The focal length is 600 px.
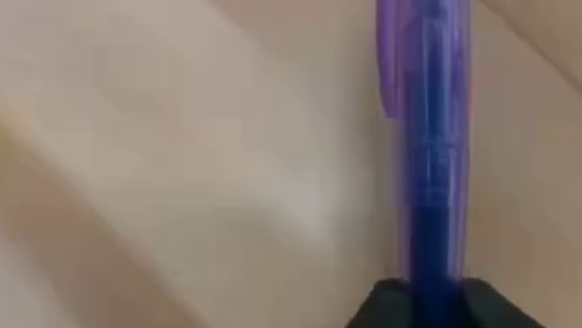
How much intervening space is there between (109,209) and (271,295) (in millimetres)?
37

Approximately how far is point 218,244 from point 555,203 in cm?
6.5

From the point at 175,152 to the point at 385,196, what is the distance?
0.042 meters

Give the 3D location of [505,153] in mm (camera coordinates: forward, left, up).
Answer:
(108, -40, 2)

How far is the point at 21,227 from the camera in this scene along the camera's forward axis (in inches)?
5.15

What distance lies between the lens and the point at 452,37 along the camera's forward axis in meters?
0.092

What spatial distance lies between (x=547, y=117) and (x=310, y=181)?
46mm

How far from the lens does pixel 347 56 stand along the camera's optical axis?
0.377 ft

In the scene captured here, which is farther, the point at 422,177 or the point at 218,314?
the point at 218,314

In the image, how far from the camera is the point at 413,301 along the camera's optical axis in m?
0.094

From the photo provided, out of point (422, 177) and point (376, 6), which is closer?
point (422, 177)

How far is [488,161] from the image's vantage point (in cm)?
10.9

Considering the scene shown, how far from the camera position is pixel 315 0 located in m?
0.116

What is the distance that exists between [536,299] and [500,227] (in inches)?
0.61

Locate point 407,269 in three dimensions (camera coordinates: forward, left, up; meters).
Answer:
(0.098, -0.020, -0.018)

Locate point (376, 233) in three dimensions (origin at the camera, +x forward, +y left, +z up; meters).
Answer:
(0.114, -0.017, -0.013)

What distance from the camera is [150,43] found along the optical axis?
0.124 metres

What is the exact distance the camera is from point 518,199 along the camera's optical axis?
0.107 metres

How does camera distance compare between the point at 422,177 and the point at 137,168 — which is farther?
the point at 137,168

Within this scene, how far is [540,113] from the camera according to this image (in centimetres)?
10.6

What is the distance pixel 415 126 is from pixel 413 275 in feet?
0.079
